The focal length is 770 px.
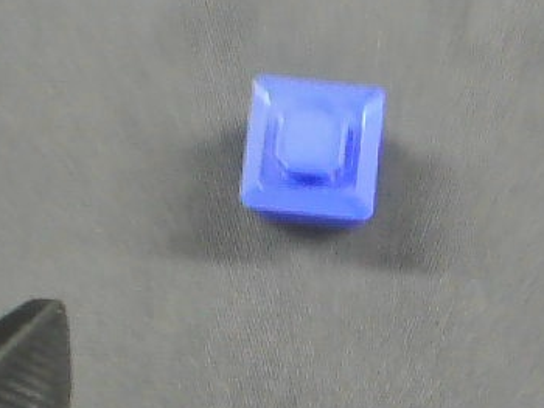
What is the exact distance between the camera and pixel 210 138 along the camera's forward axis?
338mm

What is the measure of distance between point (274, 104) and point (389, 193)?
8.8cm

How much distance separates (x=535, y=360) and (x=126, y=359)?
17.1 centimetres

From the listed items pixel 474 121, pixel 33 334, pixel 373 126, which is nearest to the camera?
pixel 33 334

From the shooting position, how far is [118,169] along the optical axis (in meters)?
0.340

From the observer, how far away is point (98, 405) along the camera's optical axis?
33.3cm

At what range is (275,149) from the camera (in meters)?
0.261

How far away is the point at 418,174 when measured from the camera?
329 mm

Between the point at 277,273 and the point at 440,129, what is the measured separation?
9.4 centimetres

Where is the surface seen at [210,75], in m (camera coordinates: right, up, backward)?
(-0.027, 0.057, -0.340)

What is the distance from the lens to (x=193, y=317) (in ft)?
1.090

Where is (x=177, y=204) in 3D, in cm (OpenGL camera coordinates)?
(-4.0, 0.0, -33.7)

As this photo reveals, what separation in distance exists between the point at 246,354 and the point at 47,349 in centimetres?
22.1

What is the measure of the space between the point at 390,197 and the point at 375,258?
2.7 centimetres

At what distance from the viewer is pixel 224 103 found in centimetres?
33.9

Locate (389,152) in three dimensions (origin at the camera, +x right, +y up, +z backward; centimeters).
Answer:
(5.1, 2.2, -33.1)

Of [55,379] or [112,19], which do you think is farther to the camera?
[112,19]

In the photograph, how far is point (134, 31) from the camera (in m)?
0.345

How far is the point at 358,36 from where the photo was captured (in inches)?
13.23

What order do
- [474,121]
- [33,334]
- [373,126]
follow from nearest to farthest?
1. [33,334]
2. [373,126]
3. [474,121]

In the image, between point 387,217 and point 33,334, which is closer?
point 33,334

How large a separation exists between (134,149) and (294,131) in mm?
117
